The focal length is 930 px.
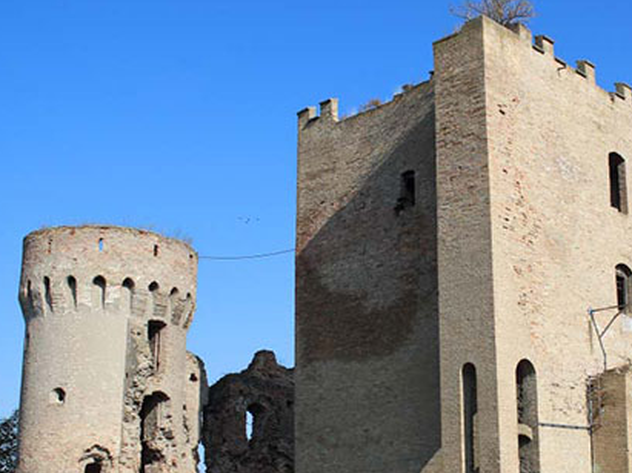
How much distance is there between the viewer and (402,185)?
85.4 ft

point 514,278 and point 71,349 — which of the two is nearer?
point 514,278

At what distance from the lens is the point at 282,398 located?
32040 mm

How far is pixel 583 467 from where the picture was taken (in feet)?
73.3

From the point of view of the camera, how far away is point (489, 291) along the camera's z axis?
20990 millimetres

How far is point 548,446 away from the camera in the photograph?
69.9 feet

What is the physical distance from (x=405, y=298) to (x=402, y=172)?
3.71 meters

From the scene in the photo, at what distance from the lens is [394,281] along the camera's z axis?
996 inches

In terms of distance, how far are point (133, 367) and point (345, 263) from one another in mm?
6821

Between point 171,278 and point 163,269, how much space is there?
0.38 m

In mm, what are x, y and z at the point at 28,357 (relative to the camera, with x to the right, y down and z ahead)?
(-8205, 3488, 27414)

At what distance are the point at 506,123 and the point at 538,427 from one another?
7.56 meters

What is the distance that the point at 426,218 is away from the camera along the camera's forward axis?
2491cm

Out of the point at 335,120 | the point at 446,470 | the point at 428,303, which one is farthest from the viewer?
the point at 335,120

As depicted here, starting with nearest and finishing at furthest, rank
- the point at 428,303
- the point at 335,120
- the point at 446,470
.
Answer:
1. the point at 446,470
2. the point at 428,303
3. the point at 335,120

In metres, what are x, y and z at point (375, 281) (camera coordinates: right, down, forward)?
(1.67, 1.26, 25.84)

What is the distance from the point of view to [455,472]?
20091 millimetres

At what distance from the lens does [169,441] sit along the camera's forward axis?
90.6ft

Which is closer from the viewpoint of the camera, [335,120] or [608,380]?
[608,380]

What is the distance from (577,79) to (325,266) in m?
9.07

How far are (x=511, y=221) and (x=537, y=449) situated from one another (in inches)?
215

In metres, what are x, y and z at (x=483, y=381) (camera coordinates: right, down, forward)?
(3.72, 3.23, 20.30)

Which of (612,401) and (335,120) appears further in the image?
(335,120)
